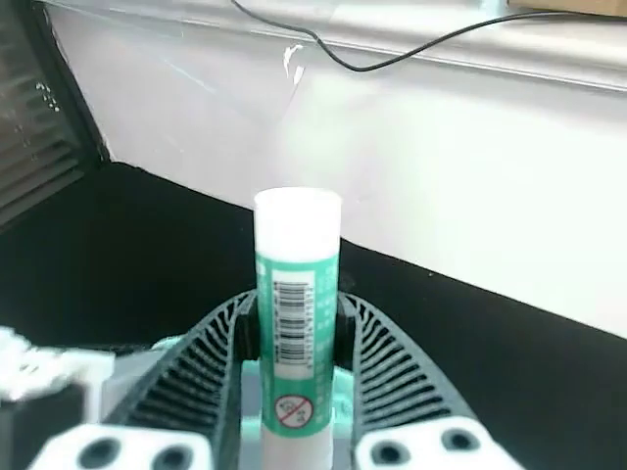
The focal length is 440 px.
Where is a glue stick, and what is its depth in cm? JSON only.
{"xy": [297, 219], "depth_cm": 10.8}
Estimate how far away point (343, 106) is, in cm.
42.2
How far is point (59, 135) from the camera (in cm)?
65.4
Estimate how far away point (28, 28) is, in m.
0.55
